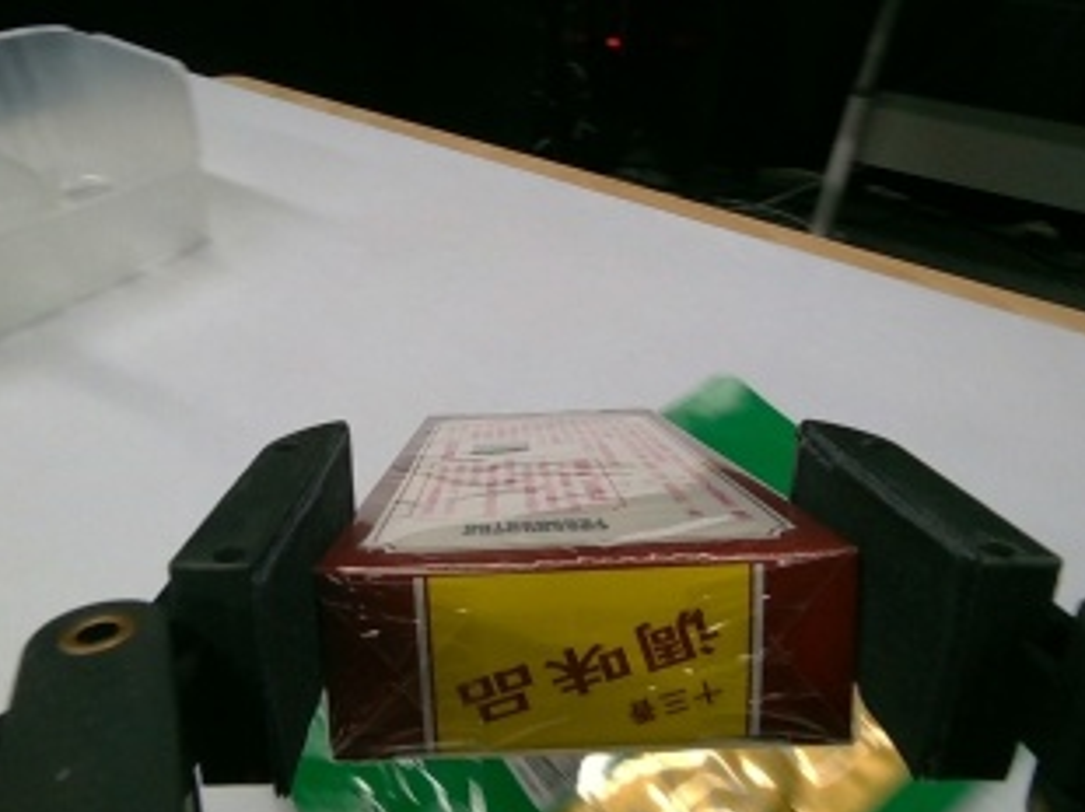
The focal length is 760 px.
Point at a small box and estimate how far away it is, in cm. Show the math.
Location: (589, 607)
Endpoints: (323, 591), (855, 572)
Apparent size = √((855 - 323)² + (591 - 572)²) = 532 px
Real size ≈ 5.4 cm
Depth = focal length × real size / apparent size = 760 × 5.4 / 532 = 7.7 cm
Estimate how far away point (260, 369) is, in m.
0.35
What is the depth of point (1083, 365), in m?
0.36
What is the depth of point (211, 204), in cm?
47.3
